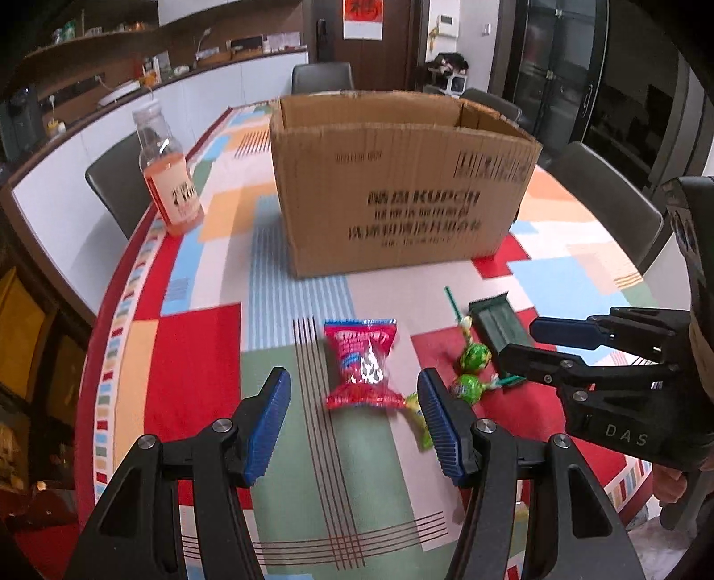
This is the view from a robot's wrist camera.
### What's the depth to the spot at (415, 380)? Measure in millimeters.
212 mm

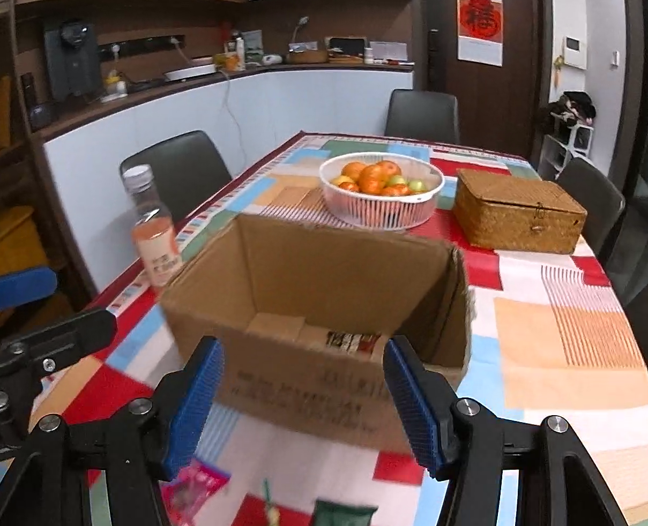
### What's the depth to the spot at (295, 491)? Measure in millimeters.
249 mm

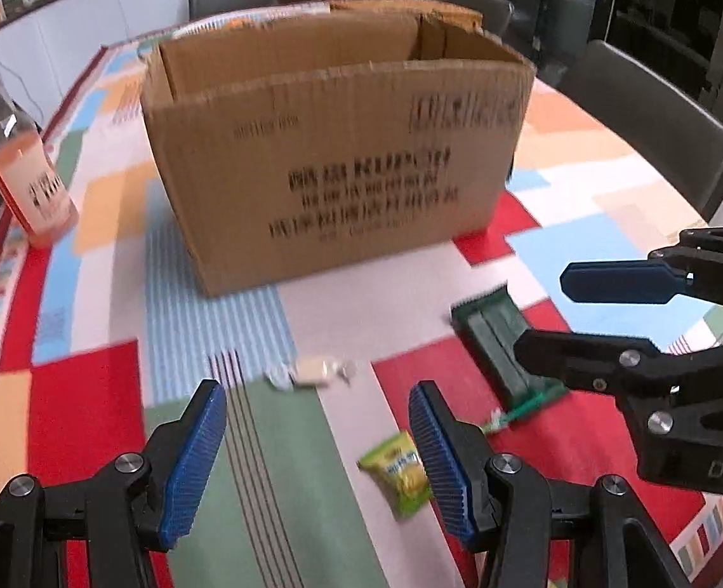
### What's the depth to the spot at (339, 180)? Measure in millimeters.
222 mm

